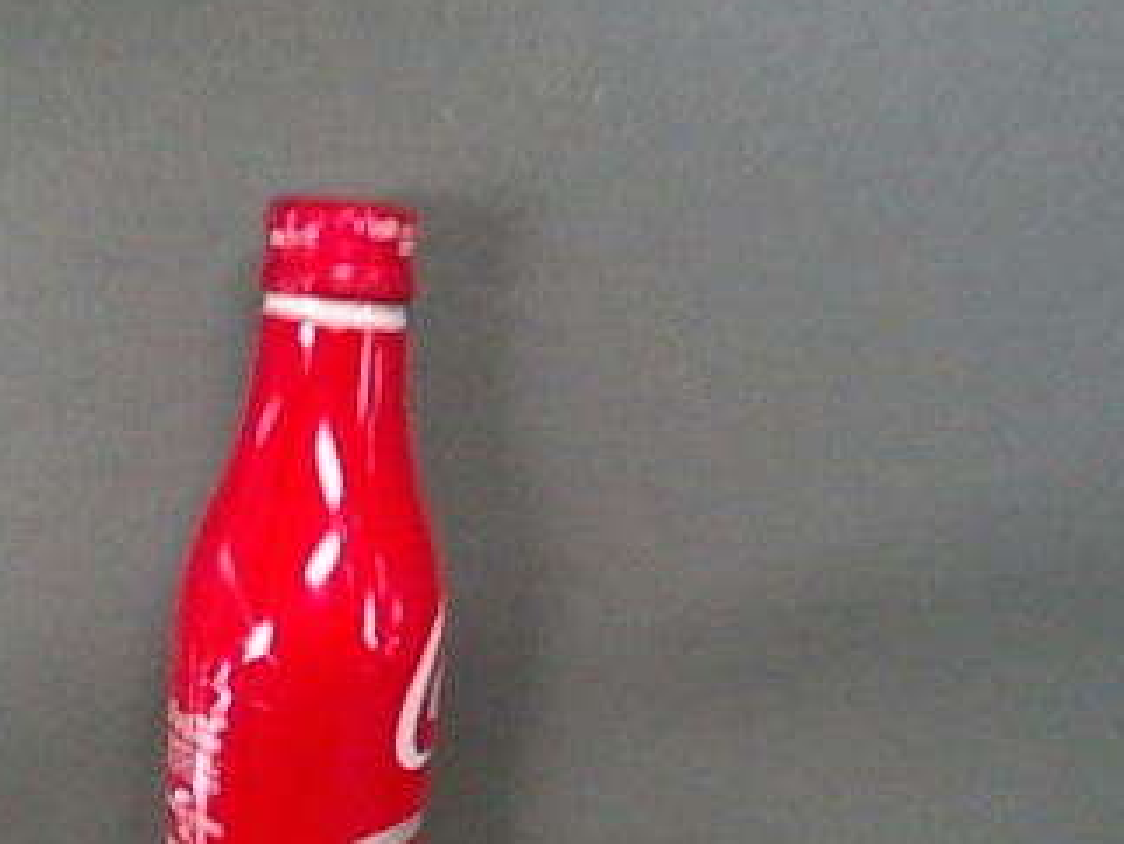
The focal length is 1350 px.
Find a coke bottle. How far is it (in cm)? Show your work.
Position in the image: (309, 639)
Edge pixels: (174, 680), (436, 702)
Span in pixels = √((436 − 174)² + (702 − 680)²) = 263 px
Physical span ≈ 4.8 cm
Depth = focal length × physical span ÷ span in pixels = 1350 × 4.8 ÷ 263 = 24.6 cm
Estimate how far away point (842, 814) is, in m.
0.288
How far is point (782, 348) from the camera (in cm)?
27.2
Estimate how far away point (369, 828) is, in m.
0.246
